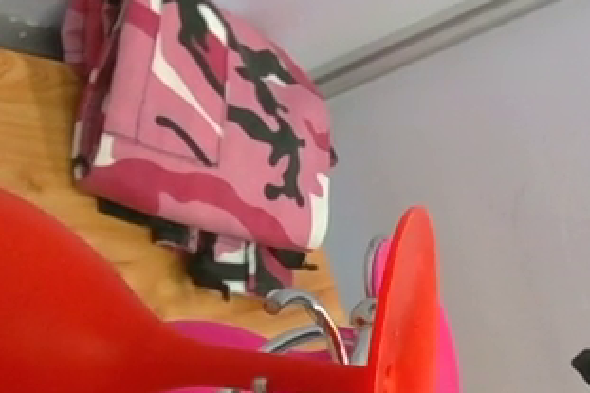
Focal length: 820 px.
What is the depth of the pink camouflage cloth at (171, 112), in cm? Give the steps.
Real size ≈ 24.8 cm
Endpoints: (63, 29), (325, 230)
Apparent size = sqrt((325 - 63)^2 + (230 - 29)^2) = 330 px
Depth = focal length * real size / apparent size = 820 * 24.8 / 330 = 61.6 cm
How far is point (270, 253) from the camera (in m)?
0.701
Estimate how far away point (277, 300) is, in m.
0.696
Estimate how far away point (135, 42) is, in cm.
51.4
